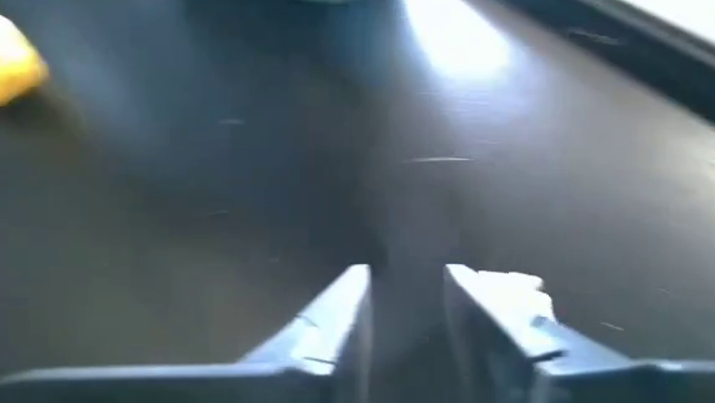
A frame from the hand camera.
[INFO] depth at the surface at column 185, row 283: 0.192 m
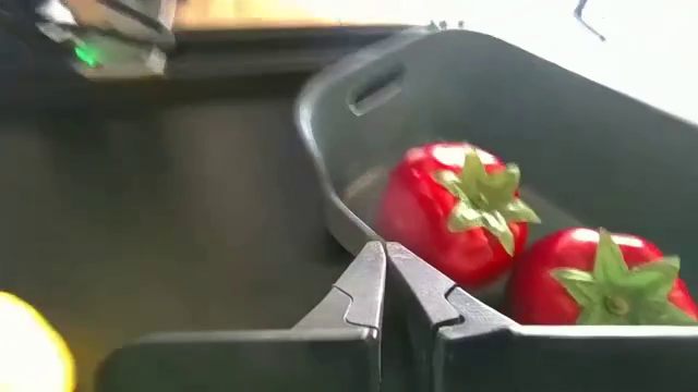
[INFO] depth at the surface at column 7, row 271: 0.175 m
